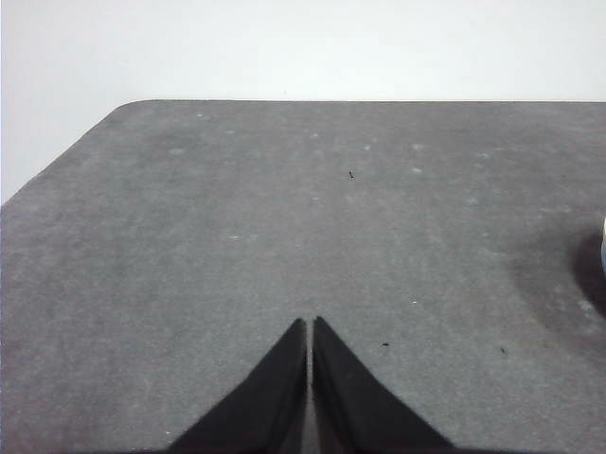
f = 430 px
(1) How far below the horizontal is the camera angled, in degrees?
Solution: 33
